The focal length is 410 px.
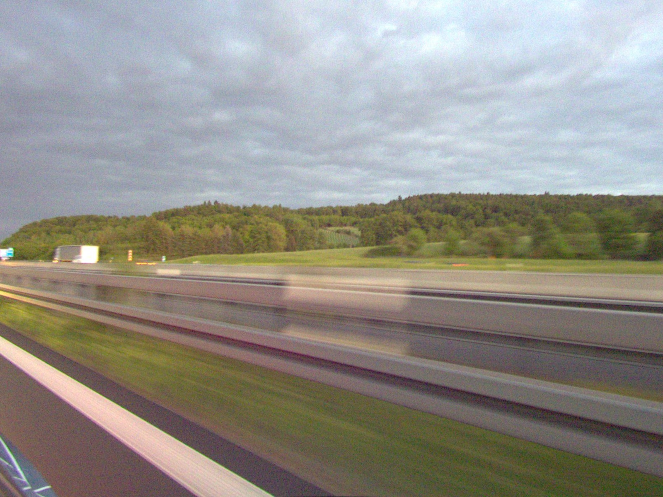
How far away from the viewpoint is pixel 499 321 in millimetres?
10167

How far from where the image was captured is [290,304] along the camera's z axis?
14.4m

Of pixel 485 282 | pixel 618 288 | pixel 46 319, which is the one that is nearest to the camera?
pixel 46 319

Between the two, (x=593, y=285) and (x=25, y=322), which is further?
(x=593, y=285)

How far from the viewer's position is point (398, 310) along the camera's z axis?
12222 mm

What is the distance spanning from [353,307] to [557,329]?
238 inches

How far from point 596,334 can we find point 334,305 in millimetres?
7511

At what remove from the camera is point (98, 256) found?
77419mm

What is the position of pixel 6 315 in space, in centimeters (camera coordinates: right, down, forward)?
(-807, 162, 1037)

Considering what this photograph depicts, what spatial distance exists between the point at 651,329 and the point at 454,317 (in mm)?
9040

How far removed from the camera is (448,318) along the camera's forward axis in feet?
35.4

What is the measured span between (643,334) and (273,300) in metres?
14.3

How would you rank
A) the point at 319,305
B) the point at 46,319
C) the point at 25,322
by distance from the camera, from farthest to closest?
the point at 319,305 → the point at 46,319 → the point at 25,322

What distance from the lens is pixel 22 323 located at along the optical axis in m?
9.05

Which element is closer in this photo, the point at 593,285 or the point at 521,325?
the point at 521,325

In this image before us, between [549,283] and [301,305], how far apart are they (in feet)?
33.0

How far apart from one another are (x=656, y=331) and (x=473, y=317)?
9.22 metres

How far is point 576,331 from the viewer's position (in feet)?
28.8

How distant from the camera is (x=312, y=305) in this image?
14.0m

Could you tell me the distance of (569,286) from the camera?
15951 mm

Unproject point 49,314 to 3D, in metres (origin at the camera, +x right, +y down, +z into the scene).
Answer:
(-6.33, 1.45, 9.39)

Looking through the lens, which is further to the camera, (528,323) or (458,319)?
(458,319)

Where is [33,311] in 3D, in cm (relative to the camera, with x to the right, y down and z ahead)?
(-690, 141, 967)
